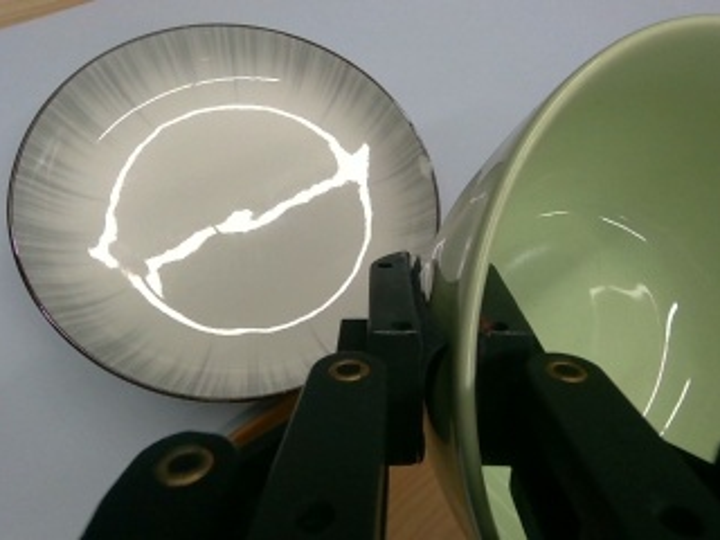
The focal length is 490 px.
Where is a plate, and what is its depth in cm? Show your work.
Position in the image: (223, 178)
Edge pixels: (77, 346), (342, 61)
Apparent size = sqrt((342 - 77)^2 + (346 - 61)^2) = 389 px
Actual size: about 18.0 cm
Distance from the camera = focal length * actual size / apparent size = 490 * 18.0 / 389 = 22.7 cm
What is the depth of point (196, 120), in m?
0.243
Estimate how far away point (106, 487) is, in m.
0.196
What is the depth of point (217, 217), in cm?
23.3
